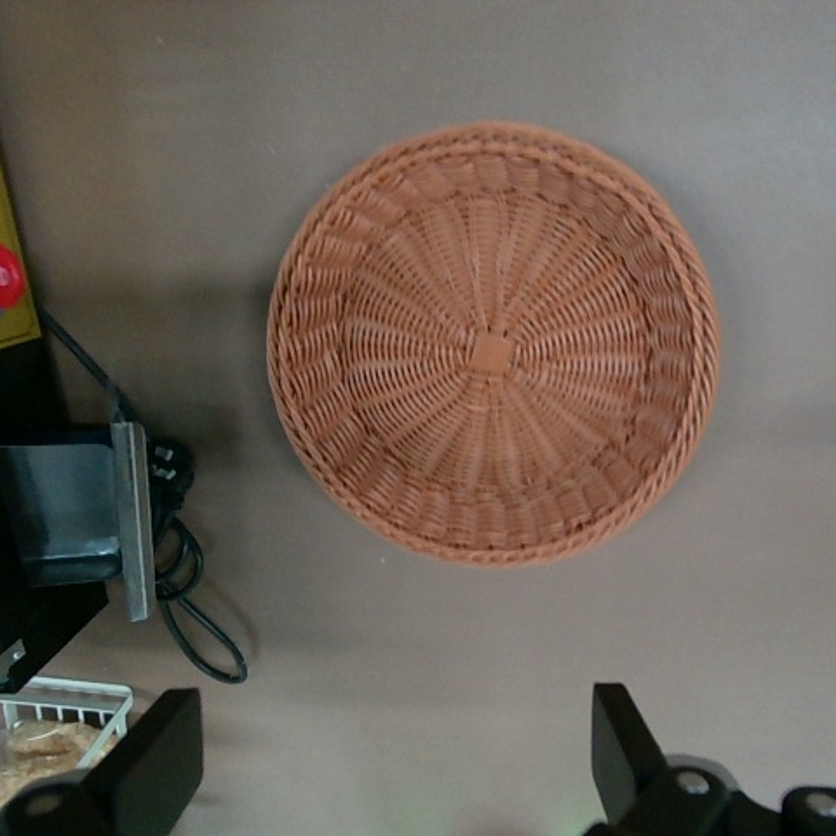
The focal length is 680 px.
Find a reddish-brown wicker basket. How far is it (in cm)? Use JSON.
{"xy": [495, 326], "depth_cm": 47.1}
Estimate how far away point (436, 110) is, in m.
0.44
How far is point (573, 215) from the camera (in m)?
0.44
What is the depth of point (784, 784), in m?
0.61
